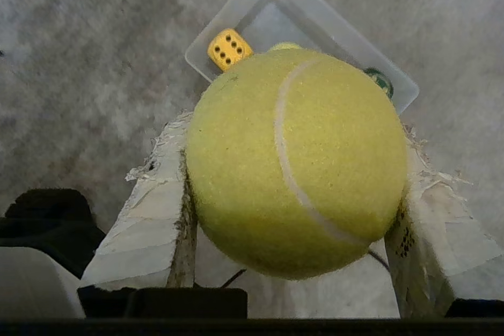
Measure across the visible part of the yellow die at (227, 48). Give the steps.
Physical size ≈ 5.2 cm
Opposite edges: (211, 59), (243, 38)
Size in pixels = √((243 − 211)² + (59 − 38)²) = 38 px
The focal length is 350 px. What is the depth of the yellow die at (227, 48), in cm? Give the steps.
Depth = focal length × physical size ÷ size in pixels = 350 × 5.2 ÷ 38 = 47.9 cm
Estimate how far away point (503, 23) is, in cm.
50.9
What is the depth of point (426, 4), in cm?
51.1
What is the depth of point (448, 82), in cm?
52.1
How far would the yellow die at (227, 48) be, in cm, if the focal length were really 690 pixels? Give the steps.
Depth = focal length × physical size ÷ size in pixels = 690 × 5.2 ÷ 38 = 94.4 cm
